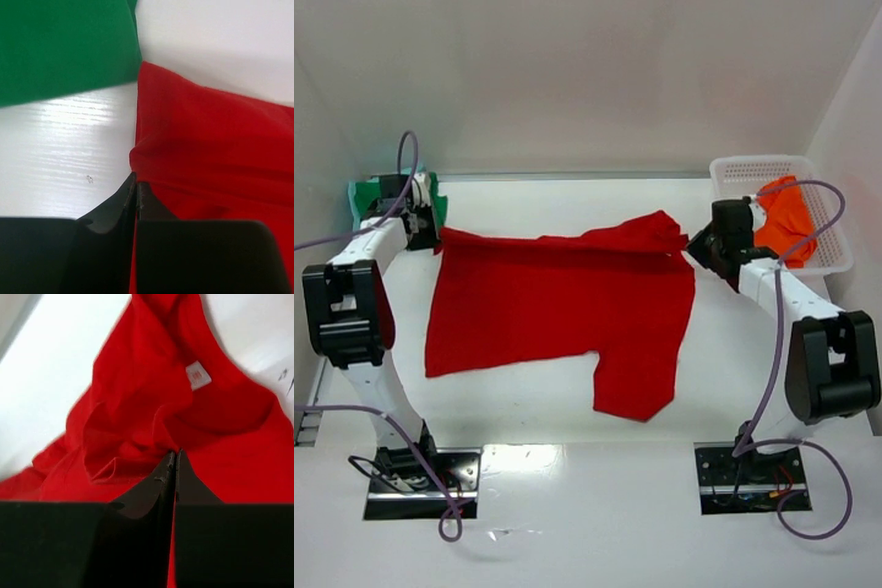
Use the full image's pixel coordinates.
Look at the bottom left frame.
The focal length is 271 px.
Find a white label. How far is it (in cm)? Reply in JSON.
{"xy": [198, 376], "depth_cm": 26.3}
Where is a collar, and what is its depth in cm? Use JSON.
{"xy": [222, 407], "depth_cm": 25.2}
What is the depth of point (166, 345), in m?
0.261
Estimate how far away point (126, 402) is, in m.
0.289
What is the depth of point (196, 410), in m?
0.264
